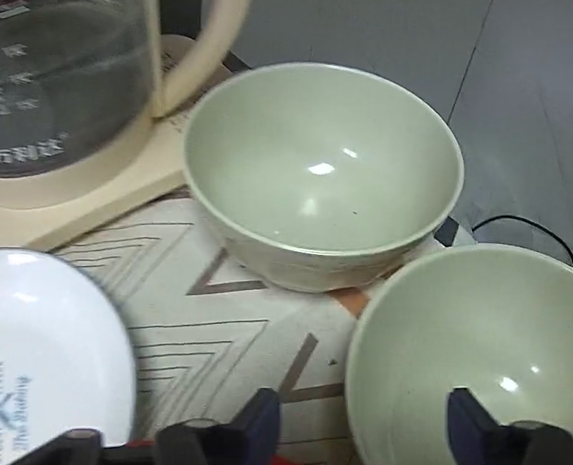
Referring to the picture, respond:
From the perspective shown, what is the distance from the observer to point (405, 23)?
71.3 centimetres

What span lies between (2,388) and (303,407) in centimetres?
15.7

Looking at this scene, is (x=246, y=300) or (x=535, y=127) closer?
(x=246, y=300)

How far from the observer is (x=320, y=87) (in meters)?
0.327

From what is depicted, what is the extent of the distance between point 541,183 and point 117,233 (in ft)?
2.581

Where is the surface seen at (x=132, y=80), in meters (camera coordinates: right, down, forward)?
(-0.088, -0.085, 0.292)

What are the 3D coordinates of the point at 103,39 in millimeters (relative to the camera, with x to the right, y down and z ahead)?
(-95, -98, 256)

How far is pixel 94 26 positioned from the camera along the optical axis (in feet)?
0.809

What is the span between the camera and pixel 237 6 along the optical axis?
0.983ft

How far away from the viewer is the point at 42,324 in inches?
10.52

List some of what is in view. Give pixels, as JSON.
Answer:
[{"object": "glass kettle", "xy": [35, 61]}]

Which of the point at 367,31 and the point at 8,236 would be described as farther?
the point at 367,31

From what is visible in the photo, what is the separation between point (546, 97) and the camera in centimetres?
79.7

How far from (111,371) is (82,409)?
27 mm

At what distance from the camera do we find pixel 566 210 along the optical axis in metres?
0.857

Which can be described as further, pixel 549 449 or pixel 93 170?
pixel 93 170

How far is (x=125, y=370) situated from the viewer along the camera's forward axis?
23.8 centimetres

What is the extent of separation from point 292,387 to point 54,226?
0.161 m
